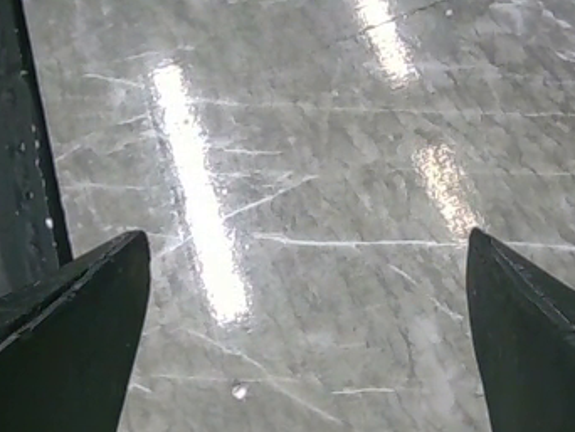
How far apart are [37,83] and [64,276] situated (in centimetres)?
34.3

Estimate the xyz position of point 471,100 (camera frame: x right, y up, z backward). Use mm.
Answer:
(104, 66, -365)

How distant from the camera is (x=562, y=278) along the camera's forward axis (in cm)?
33.4

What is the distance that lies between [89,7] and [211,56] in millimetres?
94

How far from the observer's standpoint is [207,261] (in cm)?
37.3

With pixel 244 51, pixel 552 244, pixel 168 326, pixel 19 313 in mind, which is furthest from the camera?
pixel 244 51

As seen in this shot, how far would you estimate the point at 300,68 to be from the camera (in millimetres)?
391

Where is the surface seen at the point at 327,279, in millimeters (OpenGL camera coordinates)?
(22, -34, -358)

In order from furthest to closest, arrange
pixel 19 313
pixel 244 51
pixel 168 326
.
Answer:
pixel 244 51
pixel 168 326
pixel 19 313

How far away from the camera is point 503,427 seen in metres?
0.116

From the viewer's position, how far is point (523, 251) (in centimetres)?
34.1

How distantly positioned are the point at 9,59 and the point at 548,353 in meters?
0.418

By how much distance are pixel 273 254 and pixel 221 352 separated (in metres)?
0.058

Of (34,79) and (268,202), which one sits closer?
(268,202)

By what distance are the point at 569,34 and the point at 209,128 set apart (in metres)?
0.216

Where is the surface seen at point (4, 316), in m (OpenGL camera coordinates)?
(-0.041, -0.014, -0.099)

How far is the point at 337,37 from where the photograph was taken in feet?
1.281

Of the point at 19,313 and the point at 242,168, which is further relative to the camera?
the point at 242,168

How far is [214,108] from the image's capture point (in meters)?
0.395

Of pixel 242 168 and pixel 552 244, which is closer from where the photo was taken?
pixel 552 244

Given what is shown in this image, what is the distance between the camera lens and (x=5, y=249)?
1.300ft

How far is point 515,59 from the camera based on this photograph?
0.366m

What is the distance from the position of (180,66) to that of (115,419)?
306mm
